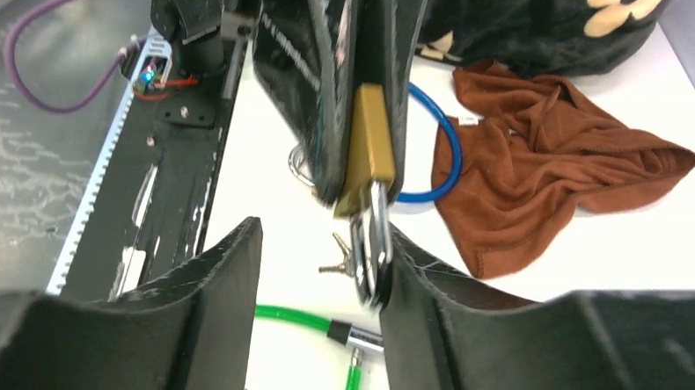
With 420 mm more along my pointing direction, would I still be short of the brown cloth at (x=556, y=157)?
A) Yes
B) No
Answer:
B
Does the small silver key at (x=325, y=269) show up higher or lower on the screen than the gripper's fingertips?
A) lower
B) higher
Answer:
A
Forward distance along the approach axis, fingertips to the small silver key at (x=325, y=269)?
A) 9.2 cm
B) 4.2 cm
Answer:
A
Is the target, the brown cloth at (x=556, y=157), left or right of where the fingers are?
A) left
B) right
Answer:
B
